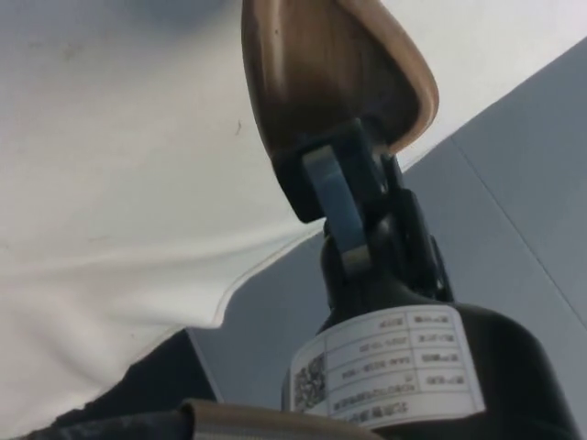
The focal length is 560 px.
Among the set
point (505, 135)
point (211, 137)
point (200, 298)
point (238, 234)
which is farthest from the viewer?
point (505, 135)

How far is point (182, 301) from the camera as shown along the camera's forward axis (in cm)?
62.4

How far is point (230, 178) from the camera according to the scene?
0.419 metres

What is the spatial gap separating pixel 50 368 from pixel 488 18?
21.52 inches

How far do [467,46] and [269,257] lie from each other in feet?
1.049

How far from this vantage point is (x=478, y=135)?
3.775ft

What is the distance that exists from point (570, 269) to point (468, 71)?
0.748 metres

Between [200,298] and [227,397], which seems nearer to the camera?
[200,298]

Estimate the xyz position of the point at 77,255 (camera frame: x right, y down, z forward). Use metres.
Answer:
(-0.160, 0.019, 0.412)

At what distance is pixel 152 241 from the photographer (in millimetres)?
452

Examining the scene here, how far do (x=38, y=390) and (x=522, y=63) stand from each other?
0.621m

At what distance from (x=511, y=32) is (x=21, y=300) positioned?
426 millimetres

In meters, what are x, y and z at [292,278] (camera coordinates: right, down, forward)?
(-0.007, 0.113, 1.302)

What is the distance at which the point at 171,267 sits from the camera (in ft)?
1.705

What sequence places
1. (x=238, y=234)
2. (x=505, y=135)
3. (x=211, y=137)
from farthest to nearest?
(x=505, y=135)
(x=238, y=234)
(x=211, y=137)

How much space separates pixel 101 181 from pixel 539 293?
95.9 centimetres

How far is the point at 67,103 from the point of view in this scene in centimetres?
27.2

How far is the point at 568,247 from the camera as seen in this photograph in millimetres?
1064

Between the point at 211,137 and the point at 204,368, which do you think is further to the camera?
the point at 204,368

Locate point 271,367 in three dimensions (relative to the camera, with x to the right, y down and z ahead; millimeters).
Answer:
(-57, 325, 1322)

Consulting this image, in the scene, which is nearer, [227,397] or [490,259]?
[490,259]

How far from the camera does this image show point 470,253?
3.782 feet

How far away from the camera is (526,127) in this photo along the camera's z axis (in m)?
1.103
